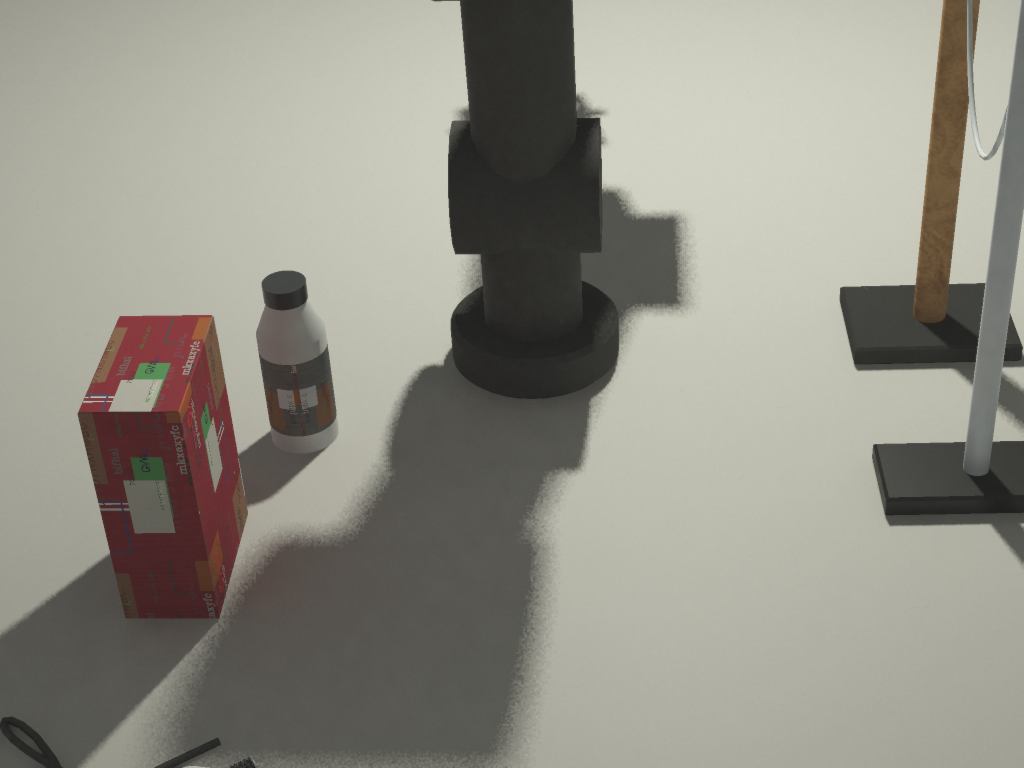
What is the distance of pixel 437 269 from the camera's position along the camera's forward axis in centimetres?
143.4

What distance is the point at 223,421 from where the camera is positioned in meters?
1.118

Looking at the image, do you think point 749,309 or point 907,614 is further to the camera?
point 749,309

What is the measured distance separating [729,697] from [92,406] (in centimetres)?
40.6

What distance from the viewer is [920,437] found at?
4.002ft

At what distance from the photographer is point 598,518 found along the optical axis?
45.87 inches

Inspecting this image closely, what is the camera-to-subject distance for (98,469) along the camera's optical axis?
1.038 metres

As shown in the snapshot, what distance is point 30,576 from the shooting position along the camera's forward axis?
1.145 meters

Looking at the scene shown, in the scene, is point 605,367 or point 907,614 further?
point 605,367

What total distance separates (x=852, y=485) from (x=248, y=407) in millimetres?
437

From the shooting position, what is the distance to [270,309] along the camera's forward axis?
118.7cm

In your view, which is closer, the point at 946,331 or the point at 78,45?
the point at 946,331

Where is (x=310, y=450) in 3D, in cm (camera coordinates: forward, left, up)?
(123.9, 14.1, -4.7)

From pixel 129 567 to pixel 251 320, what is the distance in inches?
13.60

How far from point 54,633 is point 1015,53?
0.671 metres

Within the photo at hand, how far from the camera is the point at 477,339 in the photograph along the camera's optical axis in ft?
4.212

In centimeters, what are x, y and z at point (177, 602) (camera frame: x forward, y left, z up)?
(109.6, 20.8, -13.6)

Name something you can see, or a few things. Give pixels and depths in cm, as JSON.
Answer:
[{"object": "bottle", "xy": [295, 366], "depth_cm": 119.7}]
